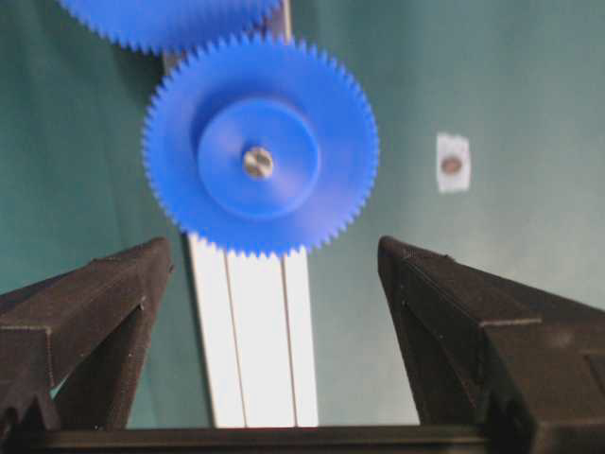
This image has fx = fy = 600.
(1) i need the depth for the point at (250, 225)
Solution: Roughly 26.9 cm.
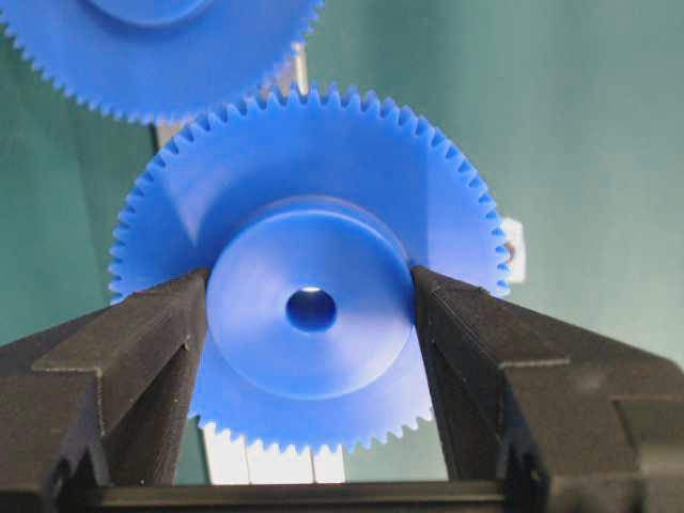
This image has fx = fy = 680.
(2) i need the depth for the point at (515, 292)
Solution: Roughly 32.1 cm.
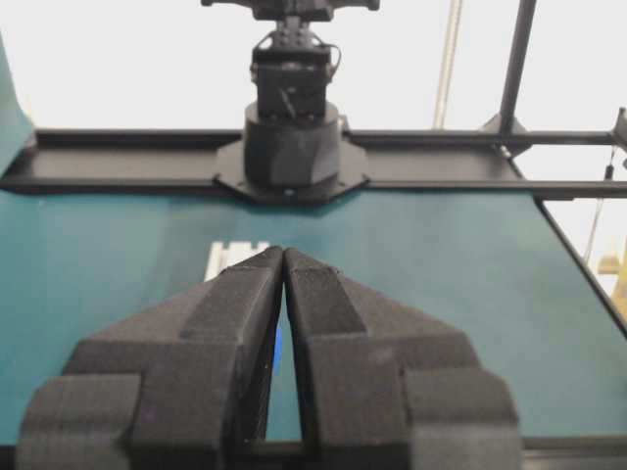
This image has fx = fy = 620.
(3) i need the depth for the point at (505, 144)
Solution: Roughly 98.0 cm.
